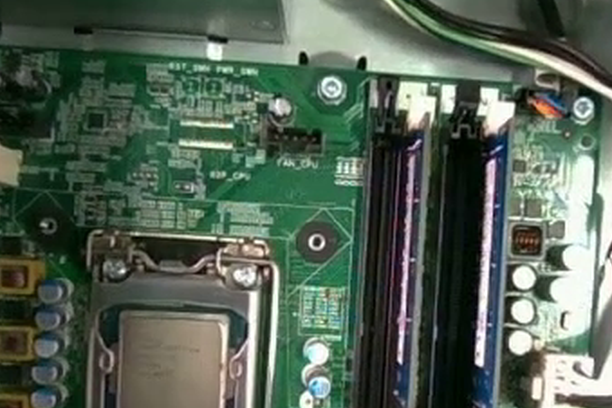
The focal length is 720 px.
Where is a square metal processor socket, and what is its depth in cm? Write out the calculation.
Location: (179, 370)
Opposite edges: (116, 371), (226, 371)
Span in pixels = 226 - 116 = 110 px
True span ≈ 3.0 cm
Depth = focal length * true span / span in pixels = 720 * 3.0 / 110 = 19.6 cm
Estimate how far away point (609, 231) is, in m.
0.22
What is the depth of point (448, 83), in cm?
20.5
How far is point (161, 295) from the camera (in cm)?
19.7
